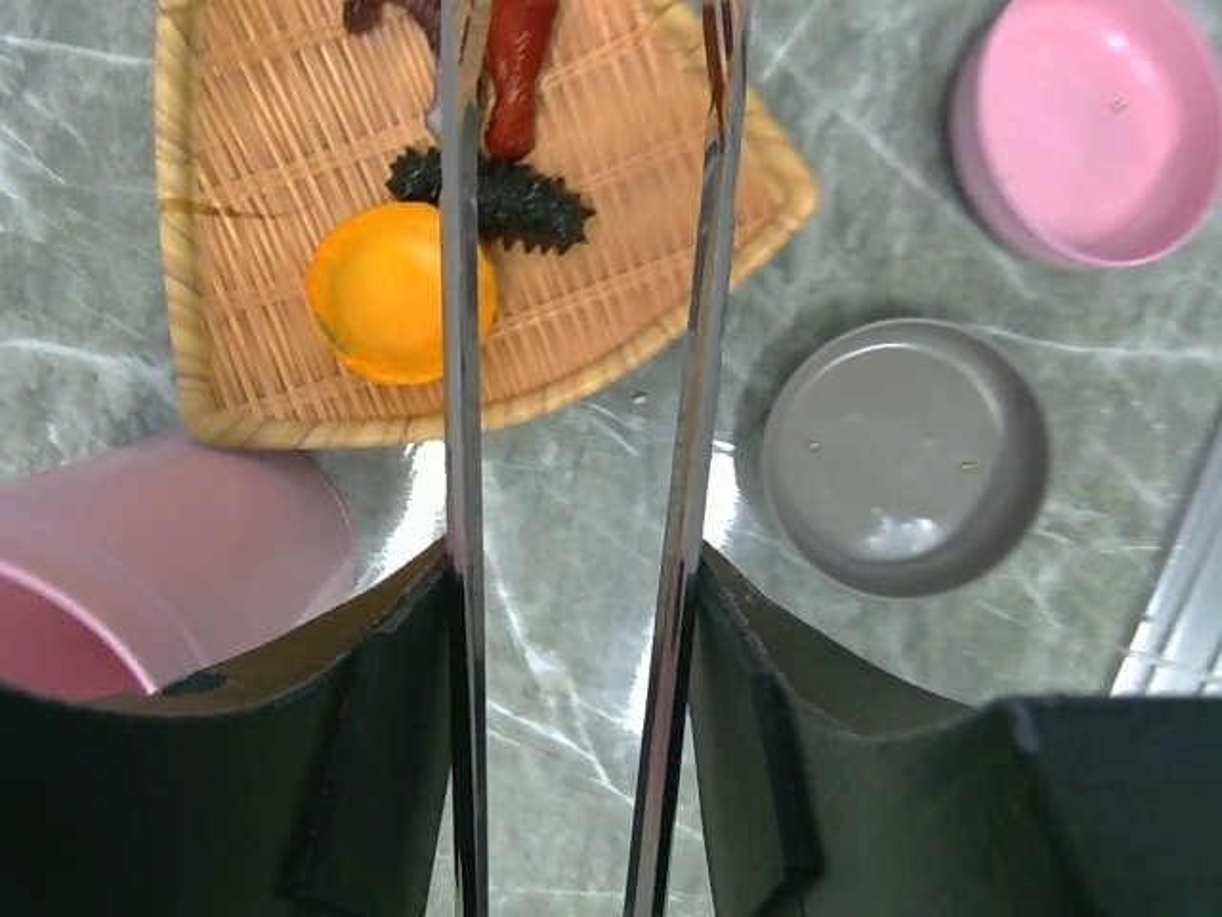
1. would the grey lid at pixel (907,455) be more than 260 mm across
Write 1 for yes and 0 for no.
0
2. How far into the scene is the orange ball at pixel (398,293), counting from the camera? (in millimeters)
Estimated at 258 mm.
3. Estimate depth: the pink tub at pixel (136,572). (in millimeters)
Maybe 163 mm.
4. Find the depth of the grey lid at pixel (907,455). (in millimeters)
I'd estimate 313 mm.
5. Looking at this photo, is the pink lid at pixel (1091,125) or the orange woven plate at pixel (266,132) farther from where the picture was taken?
The pink lid is the farther one.
